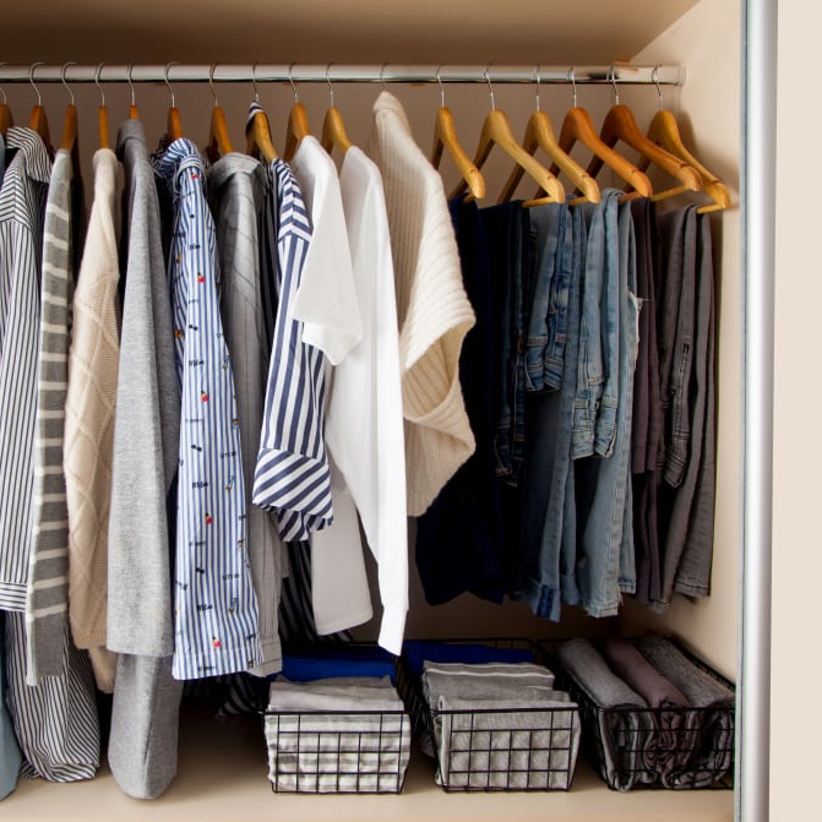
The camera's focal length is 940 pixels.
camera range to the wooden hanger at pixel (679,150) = 1.3 m
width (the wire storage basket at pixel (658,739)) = 0.2 m
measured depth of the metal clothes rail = 1.3 m
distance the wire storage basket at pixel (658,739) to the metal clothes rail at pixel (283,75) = 1.0 m
